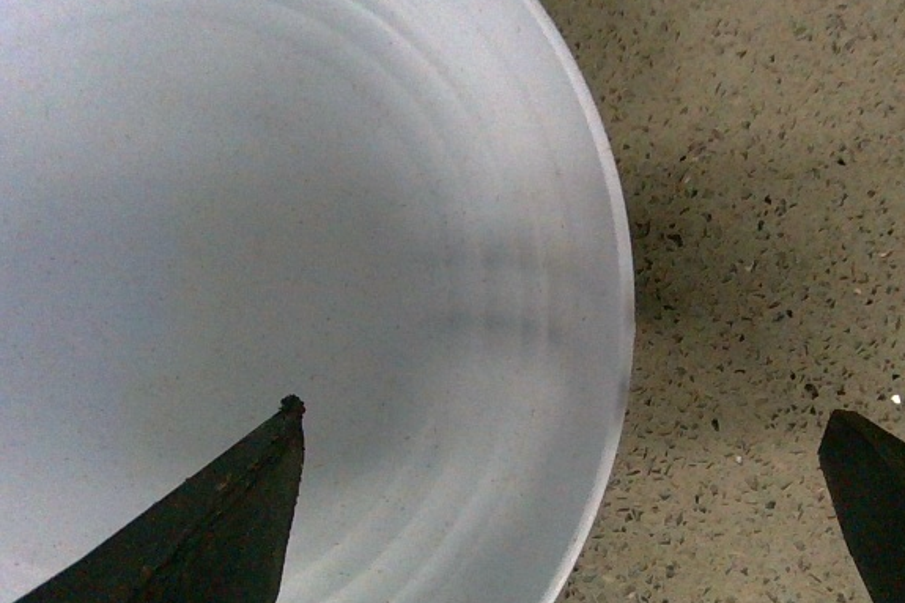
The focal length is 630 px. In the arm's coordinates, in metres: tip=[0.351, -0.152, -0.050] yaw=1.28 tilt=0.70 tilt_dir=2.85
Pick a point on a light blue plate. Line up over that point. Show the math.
Light blue plate: pixel (285, 170)
Where the gripper would land: (538, 420)
Error right in the picture ≈ -0.060 m
Error up in the picture ≈ 0.056 m
Picture right, in the arm's axes = (cos(yaw), sin(yaw)) = (cos(1.28), sin(1.28)) = (0.287, 0.958)
Picture up, in the arm's axes = (-sin(yaw), cos(yaw)) = (-0.958, 0.287)
Move = error right × picture right + error up × picture up = -0.060 × (0.287, 0.958) + 0.056 × (-0.958, 0.287) = (-0.071, -0.041) m
Target = tip + move = (0.351, -0.152) + (-0.071, -0.041) = (0.280, -0.193) m
Distance to move = √((-0.071)² + (-0.041)²) = 0.082 m
Lined up already (within 0.02 m)? 0.082 ≥ 0.02, so no
